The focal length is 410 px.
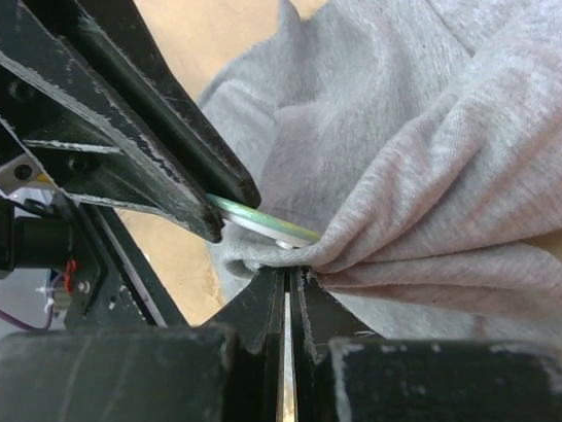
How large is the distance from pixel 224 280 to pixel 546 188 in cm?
22.8

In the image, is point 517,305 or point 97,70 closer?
point 97,70

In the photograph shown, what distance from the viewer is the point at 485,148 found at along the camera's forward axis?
142 millimetres

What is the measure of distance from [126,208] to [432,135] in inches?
4.40

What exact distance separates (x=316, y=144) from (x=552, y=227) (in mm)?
139

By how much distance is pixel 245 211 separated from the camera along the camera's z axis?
0.12 meters

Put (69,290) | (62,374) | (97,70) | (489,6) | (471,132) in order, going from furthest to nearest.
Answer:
1. (69,290)
2. (489,6)
3. (471,132)
4. (97,70)
5. (62,374)

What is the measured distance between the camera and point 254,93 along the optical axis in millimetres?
309

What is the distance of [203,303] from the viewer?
335mm

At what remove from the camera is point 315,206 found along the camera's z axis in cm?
23.3

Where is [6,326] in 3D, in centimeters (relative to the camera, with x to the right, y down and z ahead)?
(-46.2, 19.5, 68.6)

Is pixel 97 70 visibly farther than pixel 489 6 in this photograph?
No

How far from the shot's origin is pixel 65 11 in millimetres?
108

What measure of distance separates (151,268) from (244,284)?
14.7cm

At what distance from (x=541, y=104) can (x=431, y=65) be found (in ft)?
0.29

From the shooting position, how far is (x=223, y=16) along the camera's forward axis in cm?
36.4

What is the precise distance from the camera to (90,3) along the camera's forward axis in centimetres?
10.8

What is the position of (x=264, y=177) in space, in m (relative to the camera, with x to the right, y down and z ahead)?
(-0.011, -0.022, 0.269)

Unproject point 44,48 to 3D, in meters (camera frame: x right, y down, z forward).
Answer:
(-0.060, -0.041, 0.104)

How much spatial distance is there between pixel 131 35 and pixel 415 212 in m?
0.10

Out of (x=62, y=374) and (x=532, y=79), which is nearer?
(x=62, y=374)

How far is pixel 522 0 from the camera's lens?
18.8cm

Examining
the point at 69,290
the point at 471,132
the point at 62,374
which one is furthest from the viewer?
the point at 69,290
